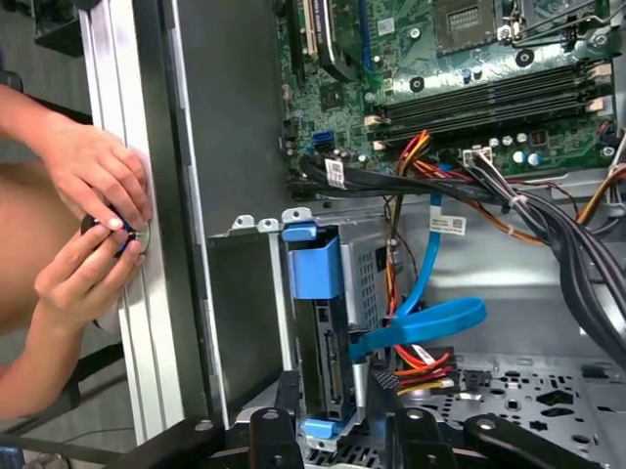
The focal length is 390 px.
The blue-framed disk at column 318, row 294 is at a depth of 20.1 centimetres.
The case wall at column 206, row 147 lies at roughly 23.2 centimetres from the camera.
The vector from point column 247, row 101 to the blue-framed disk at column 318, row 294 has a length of 17.2 centimetres.
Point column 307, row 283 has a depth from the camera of 20.3 centimetres.
